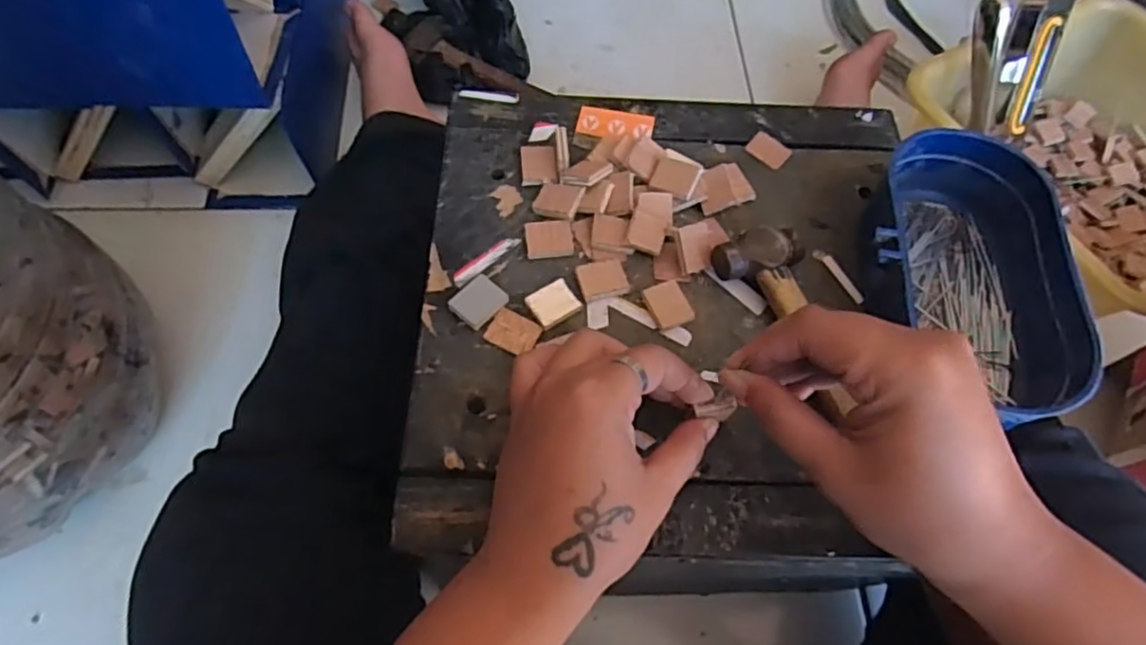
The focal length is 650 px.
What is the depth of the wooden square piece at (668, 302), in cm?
33.5
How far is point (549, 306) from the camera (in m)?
0.332
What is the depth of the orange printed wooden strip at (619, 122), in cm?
39.3
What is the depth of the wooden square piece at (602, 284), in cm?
34.1
